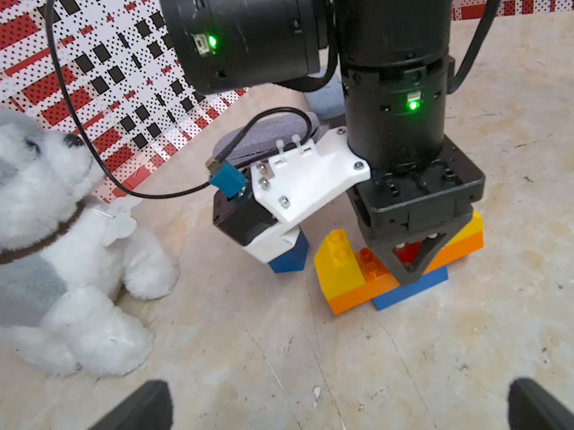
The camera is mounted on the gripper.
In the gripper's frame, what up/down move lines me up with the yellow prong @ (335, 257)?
2.4 inches down
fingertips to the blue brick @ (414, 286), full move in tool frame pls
2.5 inches to the right, 3.8 inches down and 6.2 inches forward
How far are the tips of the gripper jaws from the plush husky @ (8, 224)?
11.3 inches
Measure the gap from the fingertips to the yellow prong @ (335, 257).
6.2 inches
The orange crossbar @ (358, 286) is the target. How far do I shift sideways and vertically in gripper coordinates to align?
0.7 inches to the right and 3.2 inches down
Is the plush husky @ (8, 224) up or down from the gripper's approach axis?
down
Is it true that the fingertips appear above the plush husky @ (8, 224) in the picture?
no
